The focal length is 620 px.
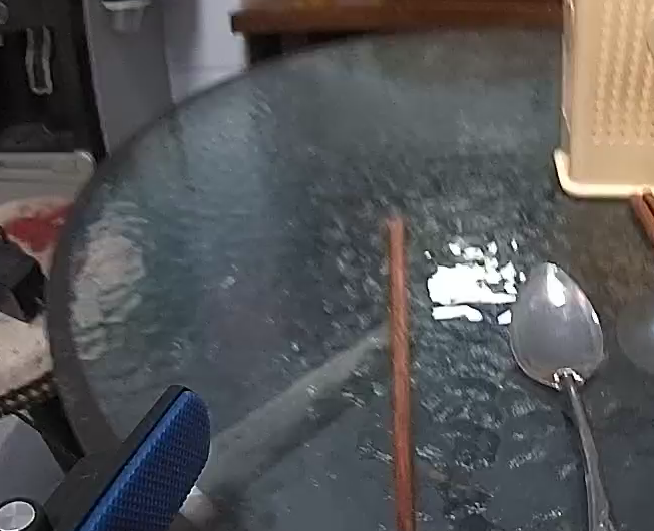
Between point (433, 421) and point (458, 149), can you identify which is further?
point (458, 149)

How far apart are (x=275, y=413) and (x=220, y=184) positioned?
8.29 inches

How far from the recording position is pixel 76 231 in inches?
14.62

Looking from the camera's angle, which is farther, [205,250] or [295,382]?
[205,250]

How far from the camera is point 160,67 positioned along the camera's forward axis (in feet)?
3.568

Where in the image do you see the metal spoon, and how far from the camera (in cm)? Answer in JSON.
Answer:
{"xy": [575, 418], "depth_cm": 20.6}

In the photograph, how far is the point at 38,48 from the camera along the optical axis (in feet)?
2.837

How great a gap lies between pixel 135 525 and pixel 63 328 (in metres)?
0.223

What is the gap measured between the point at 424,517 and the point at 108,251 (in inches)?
9.58

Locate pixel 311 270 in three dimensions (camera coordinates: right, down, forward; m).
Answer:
(-0.008, 0.002, 0.313)

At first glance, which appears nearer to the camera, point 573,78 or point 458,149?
point 573,78

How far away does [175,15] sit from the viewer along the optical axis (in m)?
1.057

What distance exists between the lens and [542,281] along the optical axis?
0.792ft

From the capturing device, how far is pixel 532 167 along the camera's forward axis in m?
0.382

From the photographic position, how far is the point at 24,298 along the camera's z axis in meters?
0.464

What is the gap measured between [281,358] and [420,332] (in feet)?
0.198

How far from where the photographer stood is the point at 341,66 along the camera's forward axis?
0.627 metres

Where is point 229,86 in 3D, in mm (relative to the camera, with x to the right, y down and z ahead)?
(-102, -175, 594)
